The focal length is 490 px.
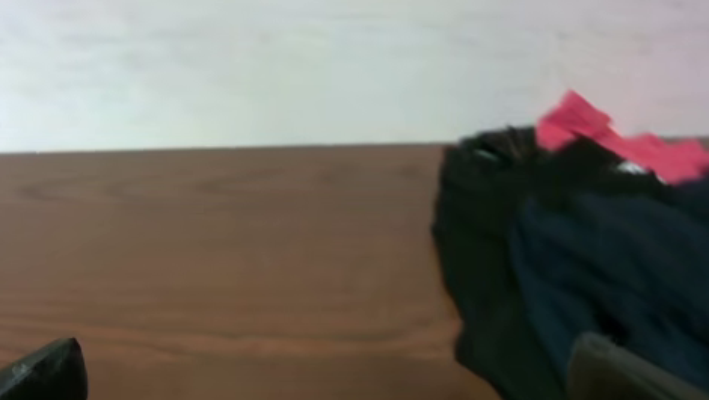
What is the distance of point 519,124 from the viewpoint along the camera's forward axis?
0.623m

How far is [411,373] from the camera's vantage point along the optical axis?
1.025 ft

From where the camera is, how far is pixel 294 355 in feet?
1.057

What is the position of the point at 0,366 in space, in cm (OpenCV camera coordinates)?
(-23.4, 11.0, 30.6)

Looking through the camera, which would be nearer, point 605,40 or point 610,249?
point 610,249

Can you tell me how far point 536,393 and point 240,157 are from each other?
41.9 cm

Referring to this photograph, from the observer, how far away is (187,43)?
548 millimetres

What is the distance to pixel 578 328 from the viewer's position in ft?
1.045

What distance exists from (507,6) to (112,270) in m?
0.487

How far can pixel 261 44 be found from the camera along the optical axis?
0.554m

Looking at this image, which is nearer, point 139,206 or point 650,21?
point 139,206

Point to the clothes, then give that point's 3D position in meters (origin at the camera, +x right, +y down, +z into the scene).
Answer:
(688, 260), at (0.240, 0.043, 0.368)

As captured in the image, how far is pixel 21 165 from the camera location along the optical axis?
1.867ft

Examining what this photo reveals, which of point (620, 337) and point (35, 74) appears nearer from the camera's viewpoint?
point (620, 337)

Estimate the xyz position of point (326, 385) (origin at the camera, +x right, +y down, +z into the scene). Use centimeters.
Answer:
(-1.8, 11.5, 30.2)

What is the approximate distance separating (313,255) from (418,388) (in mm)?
154

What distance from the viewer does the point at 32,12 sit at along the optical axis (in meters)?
0.521

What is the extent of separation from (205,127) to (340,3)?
22.0cm
